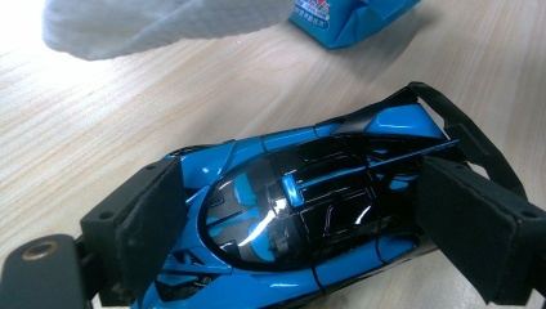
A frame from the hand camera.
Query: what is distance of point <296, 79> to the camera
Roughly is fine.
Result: About 17 cm.
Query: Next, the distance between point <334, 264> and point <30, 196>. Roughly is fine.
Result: About 13 cm.
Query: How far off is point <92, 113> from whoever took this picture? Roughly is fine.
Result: About 14 cm.
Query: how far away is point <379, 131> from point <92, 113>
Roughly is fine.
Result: About 14 cm.
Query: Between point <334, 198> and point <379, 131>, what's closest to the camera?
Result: Point <334, 198>.
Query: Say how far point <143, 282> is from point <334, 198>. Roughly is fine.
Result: About 6 cm.
